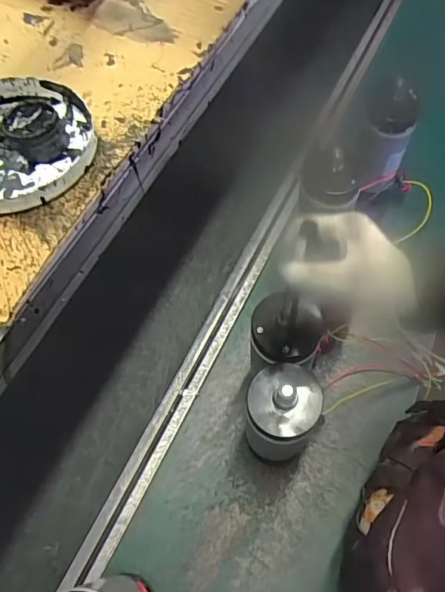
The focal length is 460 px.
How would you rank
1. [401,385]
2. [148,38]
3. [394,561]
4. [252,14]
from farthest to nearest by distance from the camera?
[401,385] → [252,14] → [148,38] → [394,561]

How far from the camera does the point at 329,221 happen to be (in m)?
0.387

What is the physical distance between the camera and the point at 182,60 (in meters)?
0.427

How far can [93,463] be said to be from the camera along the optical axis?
2.170ft

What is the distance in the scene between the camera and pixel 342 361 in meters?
0.698

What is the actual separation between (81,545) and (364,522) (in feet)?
1.252

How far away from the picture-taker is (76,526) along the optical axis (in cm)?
62.3

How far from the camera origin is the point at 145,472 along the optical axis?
2.127ft

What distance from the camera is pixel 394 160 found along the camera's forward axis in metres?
0.709

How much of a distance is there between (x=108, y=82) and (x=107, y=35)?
2.79 inches

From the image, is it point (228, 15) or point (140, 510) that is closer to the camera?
point (228, 15)

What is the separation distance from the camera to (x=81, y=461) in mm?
662

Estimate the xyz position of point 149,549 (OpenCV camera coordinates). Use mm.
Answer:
(-92, 329, 602)

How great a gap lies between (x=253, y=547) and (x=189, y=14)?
612 mm

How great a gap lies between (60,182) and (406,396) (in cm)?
56.1

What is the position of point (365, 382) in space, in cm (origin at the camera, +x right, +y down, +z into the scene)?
(21.5, 13.1, 66.6)

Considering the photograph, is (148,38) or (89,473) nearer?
(148,38)

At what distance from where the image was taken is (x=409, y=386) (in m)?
0.677

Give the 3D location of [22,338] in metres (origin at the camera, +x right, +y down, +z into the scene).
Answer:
(-0.139, 0.032, 0.350)

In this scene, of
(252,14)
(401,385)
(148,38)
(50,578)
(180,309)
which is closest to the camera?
(148,38)

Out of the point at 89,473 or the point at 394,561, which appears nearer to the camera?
the point at 394,561

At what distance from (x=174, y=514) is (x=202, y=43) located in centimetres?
55.4

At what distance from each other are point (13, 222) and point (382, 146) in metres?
0.545
